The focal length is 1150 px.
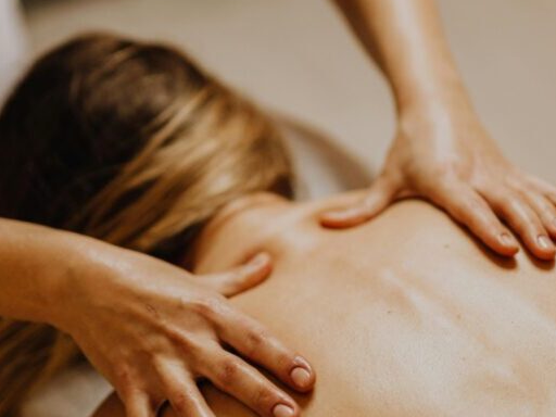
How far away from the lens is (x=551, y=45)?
261cm

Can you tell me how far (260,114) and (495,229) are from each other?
1.23 ft

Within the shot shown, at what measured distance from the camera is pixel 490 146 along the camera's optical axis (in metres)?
1.22

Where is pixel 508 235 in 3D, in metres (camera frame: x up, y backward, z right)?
(-0.02, -1.08, 0.21)

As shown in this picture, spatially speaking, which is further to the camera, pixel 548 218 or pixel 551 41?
pixel 551 41

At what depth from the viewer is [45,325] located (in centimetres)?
130

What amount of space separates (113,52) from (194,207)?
207 mm

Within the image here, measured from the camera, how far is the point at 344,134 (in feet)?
7.80

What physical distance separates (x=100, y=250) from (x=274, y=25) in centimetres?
178

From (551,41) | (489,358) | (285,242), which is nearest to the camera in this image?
(489,358)

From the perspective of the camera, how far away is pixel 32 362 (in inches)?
51.5

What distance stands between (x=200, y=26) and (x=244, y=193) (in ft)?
5.08

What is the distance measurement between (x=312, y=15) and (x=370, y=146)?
56cm

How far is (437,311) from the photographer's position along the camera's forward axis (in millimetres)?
999

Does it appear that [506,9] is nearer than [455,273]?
No

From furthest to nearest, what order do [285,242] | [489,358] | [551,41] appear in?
[551,41], [285,242], [489,358]

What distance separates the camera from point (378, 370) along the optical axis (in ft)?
3.16

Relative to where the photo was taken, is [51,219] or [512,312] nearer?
[512,312]

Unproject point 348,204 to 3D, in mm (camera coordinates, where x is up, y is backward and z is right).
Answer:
(4, -1186, 71)

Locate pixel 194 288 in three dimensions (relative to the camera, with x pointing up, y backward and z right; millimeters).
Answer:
(-72, -1032, -75)

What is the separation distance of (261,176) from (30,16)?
169cm

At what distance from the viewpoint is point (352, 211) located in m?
1.16

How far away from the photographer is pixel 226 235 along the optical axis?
1213 millimetres
